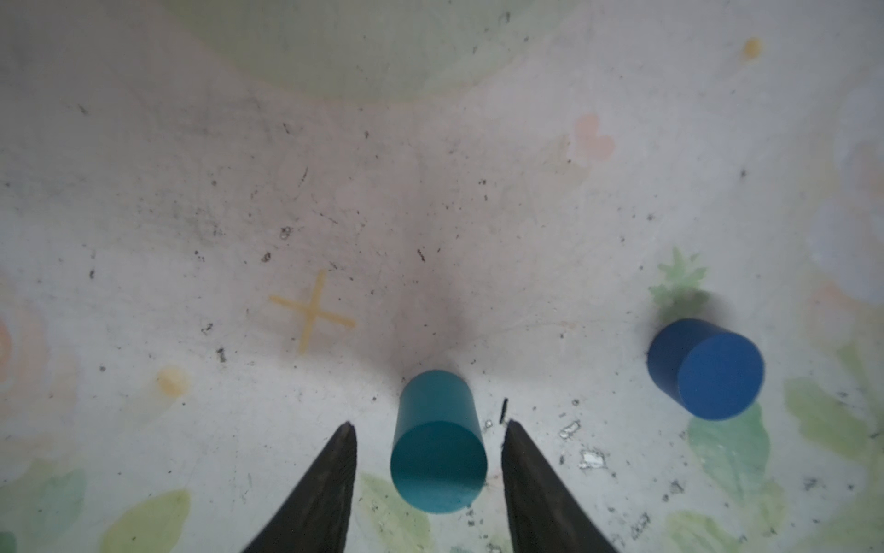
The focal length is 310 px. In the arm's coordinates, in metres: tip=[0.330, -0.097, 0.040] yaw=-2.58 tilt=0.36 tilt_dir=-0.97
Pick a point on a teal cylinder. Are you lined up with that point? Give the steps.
Teal cylinder: pixel (437, 459)
Where the gripper would land: (428, 445)
Gap right in the image ≈ 0.002 m
Gap up in the image ≈ -0.004 m
Image right, in the arm's axes = (cos(yaw), sin(yaw)) = (cos(-2.58), sin(-2.58)) = (-0.846, -0.533)
Image up, in the arm's axes = (-sin(yaw), cos(yaw)) = (0.533, -0.846)
Move = gap right × image right + gap up × image up = 0.002 × (-0.846, -0.533) + (-0.004) × (0.533, -0.846) = (-0.004, 0.002) m
Goal = tip + move = (0.330, -0.097) + (-0.004, 0.002) = (0.326, -0.095) m
Distance to move = √((-0.004)² + 0.002²) = 0.004 m
Lined up (within 0.02 m)? 0.004 < 0.02, so yes
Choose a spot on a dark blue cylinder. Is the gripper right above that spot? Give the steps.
Dark blue cylinder: pixel (704, 363)
Where the gripper would land: (428, 445)
Gap right in the image ≈ 0.093 m
Gap up in the image ≈ 0.018 m
Image right, in the arm's axes = (cos(yaw), sin(yaw)) = (cos(-2.58), sin(-2.58)) = (-0.846, -0.533)
Image up, in the arm's axes = (-sin(yaw), cos(yaw)) = (0.533, -0.846)
Move = gap right × image right + gap up × image up = 0.093 × (-0.846, -0.533) + 0.018 × (0.533, -0.846) = (-0.069, -0.065) m
Goal = tip + move = (0.330, -0.097) + (-0.069, -0.065) = (0.261, -0.162) m
Distance to move = √((-0.069)² + (-0.065)²) = 0.095 m
Lined up (within 0.02 m)? 0.095 ≥ 0.02, so no
